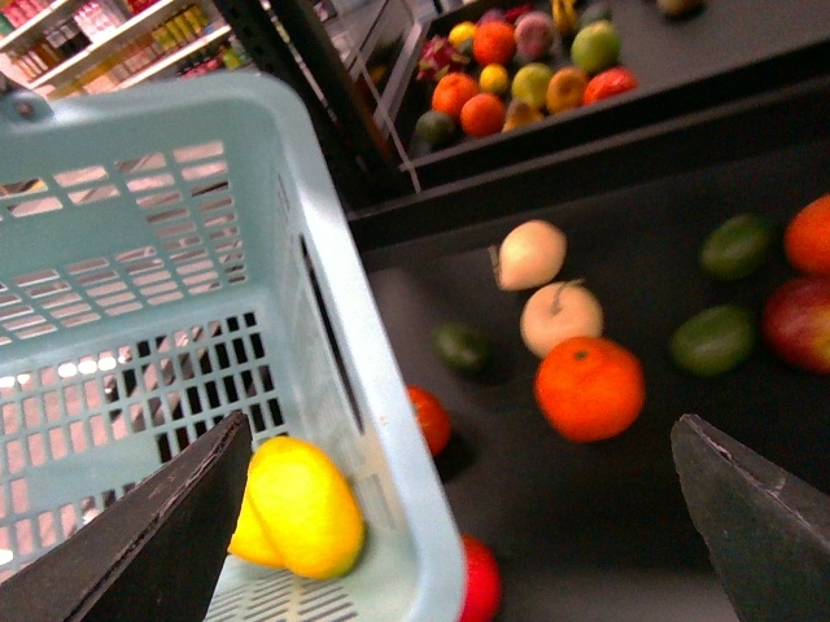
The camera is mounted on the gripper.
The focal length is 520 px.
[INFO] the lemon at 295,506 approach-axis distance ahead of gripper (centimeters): 12
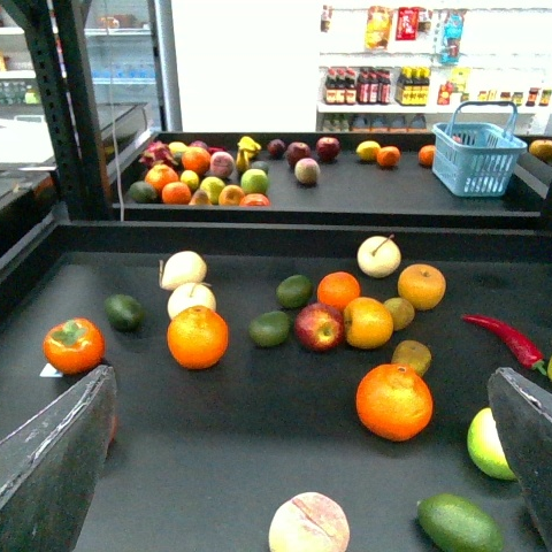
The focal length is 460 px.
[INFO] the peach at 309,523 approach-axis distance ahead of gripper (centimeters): 20
